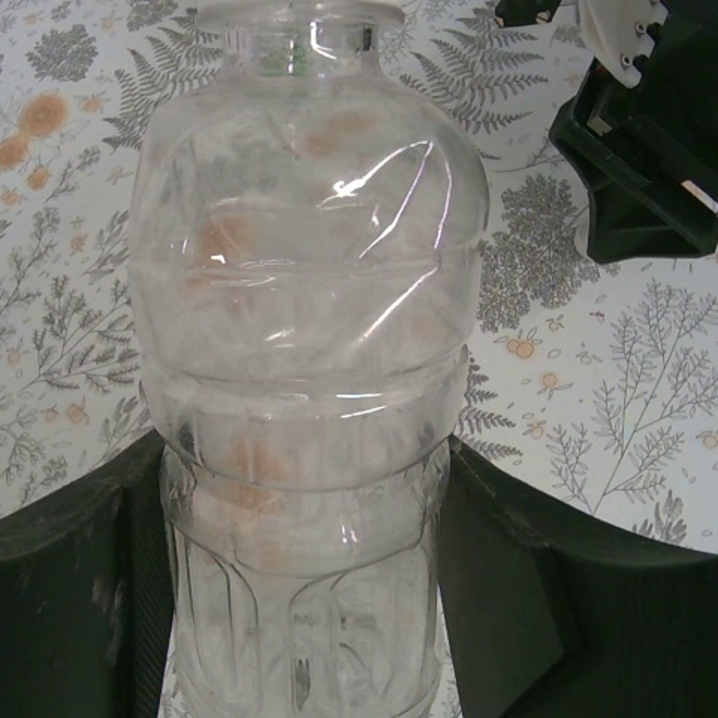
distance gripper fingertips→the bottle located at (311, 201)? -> 68 mm
